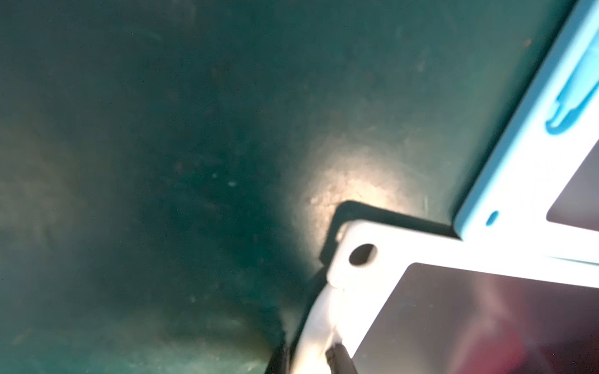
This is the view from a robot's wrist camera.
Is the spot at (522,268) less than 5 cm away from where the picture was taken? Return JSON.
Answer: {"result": false}
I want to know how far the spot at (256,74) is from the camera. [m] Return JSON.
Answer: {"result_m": 0.055}
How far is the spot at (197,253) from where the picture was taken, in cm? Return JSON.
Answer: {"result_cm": 7.5}
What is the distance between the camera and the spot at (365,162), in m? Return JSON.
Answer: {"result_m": 0.069}
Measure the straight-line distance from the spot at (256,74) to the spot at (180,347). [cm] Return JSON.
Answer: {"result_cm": 8.0}
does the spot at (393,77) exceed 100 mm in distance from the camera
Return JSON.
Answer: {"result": false}
